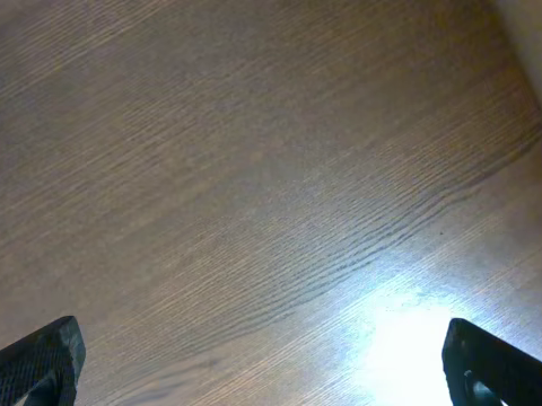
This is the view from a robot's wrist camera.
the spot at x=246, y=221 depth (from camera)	31.1cm.
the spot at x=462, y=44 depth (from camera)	32.8cm.
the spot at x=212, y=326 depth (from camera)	31.2cm.
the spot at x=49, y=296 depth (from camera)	29.3cm.
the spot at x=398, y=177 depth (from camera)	32.6cm.
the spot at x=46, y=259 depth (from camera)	29.2cm.
